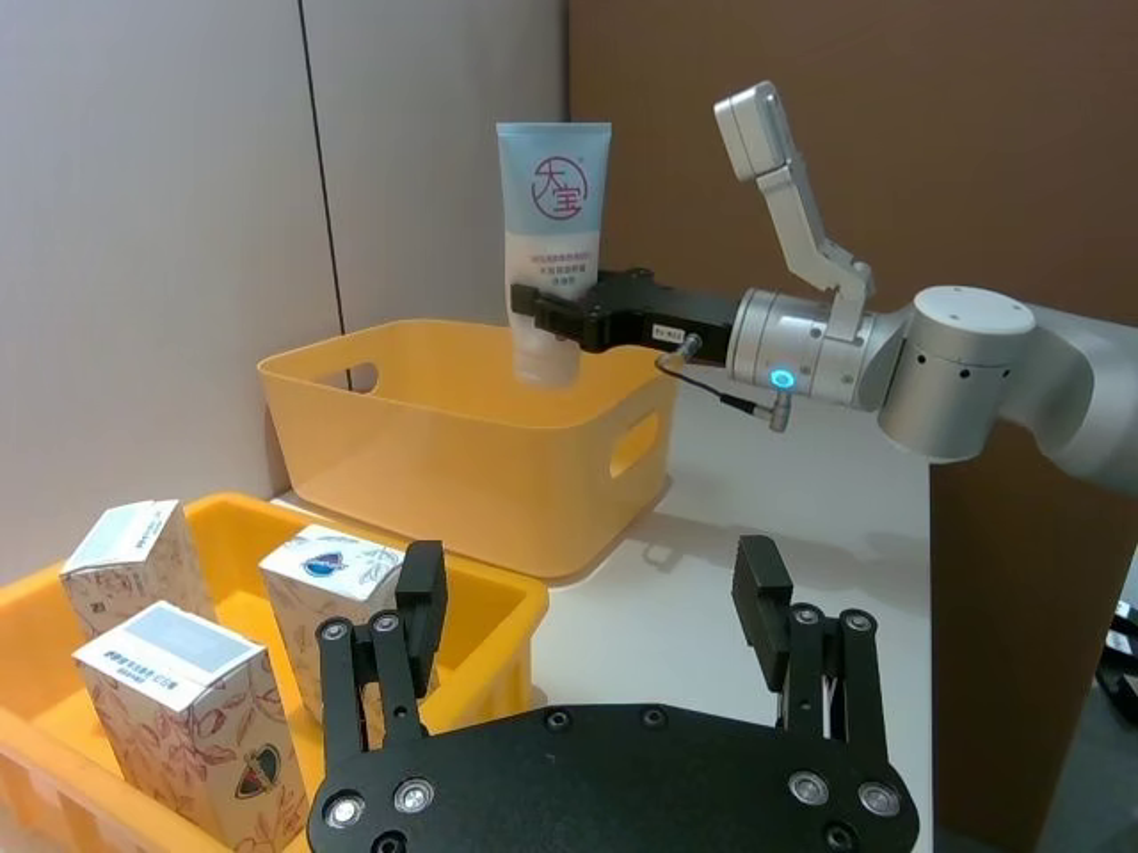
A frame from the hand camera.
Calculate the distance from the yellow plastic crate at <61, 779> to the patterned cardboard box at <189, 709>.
6.1 cm.
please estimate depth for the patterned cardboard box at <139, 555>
30.9 cm.
